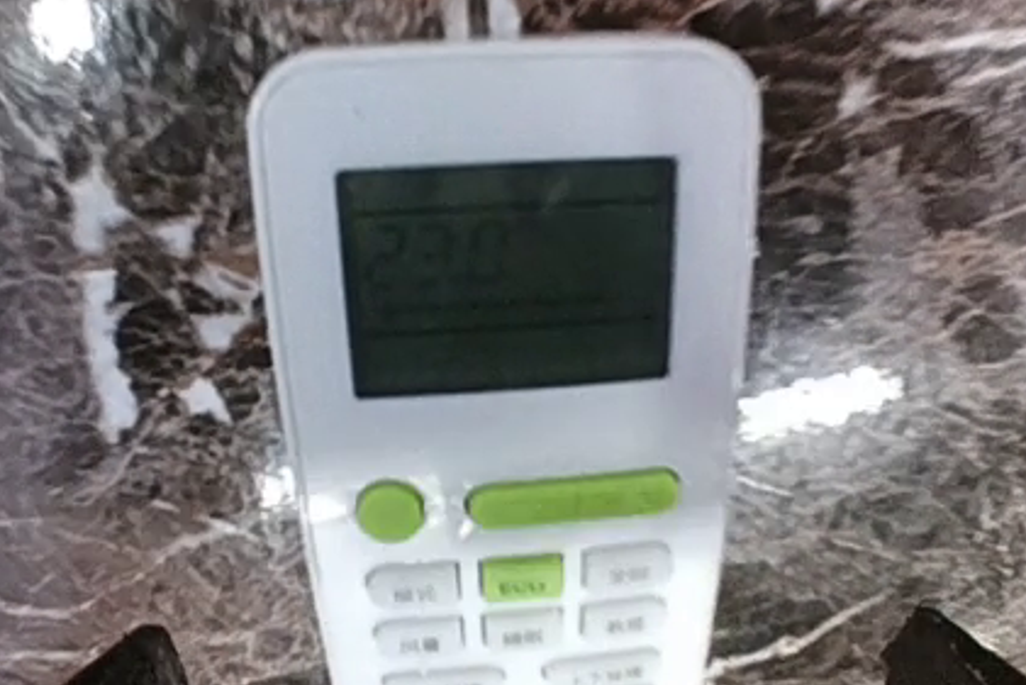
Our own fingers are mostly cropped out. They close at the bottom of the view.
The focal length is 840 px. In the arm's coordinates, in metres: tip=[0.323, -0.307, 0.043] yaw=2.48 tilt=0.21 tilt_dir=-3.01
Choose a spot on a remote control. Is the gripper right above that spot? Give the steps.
Remote control: pixel (508, 427)
Where the gripper would land: (526, 616)
Gap right in the picture ≈ -0.001 m
Gap up in the picture ≈ 0.029 m
Picture right, in the arm's axes = (cos(yaw), sin(yaw)) = (cos(2.48), sin(2.48)) = (-0.789, 0.614)
Picture up, in the arm's axes = (-sin(yaw), cos(yaw)) = (-0.614, -0.789)
Move = gap right × picture right + gap up × picture up = -0.001 × (-0.789, 0.614) + 0.029 × (-0.614, -0.789) = (-0.017, -0.023) m
Goal = tip + move = (0.323, -0.307) + (-0.017, -0.023) = (0.306, -0.330) m
Distance to move = √((-0.017)² + (-0.023)²) = 0.029 m
Lined up (within 0.02 m)? 0.029 ≥ 0.02, so no
